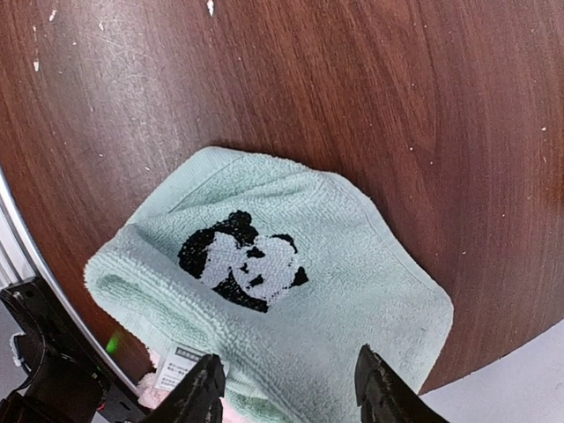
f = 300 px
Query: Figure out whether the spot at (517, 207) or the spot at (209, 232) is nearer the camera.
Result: The spot at (209, 232)
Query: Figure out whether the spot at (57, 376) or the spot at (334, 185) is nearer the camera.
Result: The spot at (334, 185)
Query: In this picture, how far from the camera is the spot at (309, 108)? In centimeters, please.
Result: 14.8 cm
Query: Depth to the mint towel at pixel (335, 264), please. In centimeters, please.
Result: 15.5 cm
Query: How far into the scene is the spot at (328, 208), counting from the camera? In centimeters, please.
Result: 14.1 cm
